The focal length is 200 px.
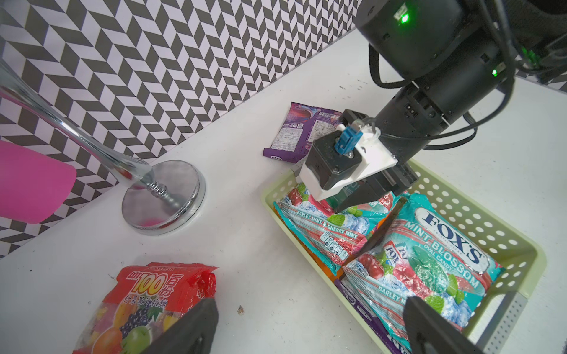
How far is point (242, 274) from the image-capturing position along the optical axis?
12.87 inches

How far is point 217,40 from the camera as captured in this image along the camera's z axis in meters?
0.43

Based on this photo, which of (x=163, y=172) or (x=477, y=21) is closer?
(x=477, y=21)

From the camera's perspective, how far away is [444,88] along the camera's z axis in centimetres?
16.3

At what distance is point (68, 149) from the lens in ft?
1.19

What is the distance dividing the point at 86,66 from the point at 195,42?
18.5cm

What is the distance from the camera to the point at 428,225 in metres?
0.26

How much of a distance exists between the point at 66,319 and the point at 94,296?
44 millimetres

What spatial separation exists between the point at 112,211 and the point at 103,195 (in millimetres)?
57

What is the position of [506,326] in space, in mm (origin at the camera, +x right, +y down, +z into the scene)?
(206, 128, 195)

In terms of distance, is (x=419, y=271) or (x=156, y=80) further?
(x=156, y=80)

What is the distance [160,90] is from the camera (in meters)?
0.41

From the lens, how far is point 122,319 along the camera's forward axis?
26.5 cm

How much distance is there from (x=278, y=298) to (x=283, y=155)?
26.0 cm

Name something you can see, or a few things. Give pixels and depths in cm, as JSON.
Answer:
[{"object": "red bag", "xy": [147, 300], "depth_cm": 27.2}, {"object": "purple bag", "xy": [301, 131], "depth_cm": 46.2}]

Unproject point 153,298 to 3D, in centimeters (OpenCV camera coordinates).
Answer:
(-20.1, 14.3, 27.3)

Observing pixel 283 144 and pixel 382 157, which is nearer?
pixel 382 157

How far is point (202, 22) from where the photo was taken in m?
0.40
